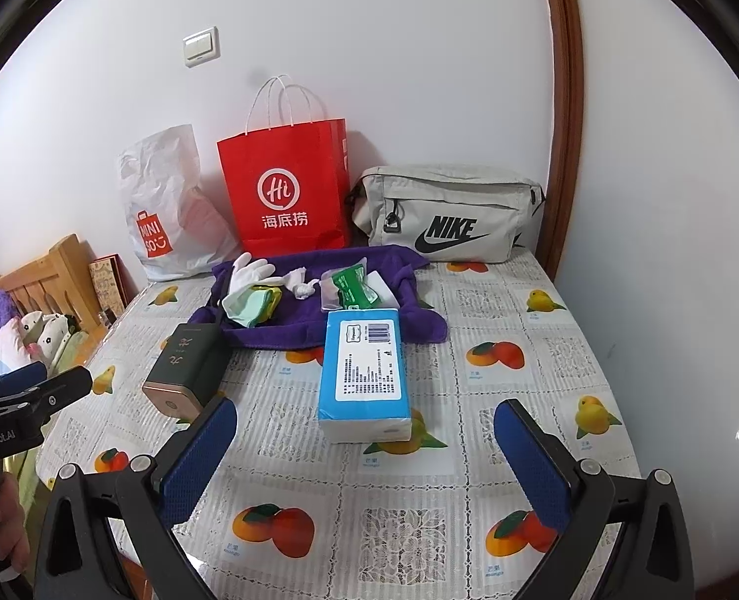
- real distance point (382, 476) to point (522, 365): 23.6 centimeters
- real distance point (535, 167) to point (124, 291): 126.2 centimeters
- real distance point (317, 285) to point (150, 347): 32.6 centimeters
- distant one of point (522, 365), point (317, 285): point (317, 285)
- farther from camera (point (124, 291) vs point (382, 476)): point (124, 291)
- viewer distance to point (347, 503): 24.5 centimeters
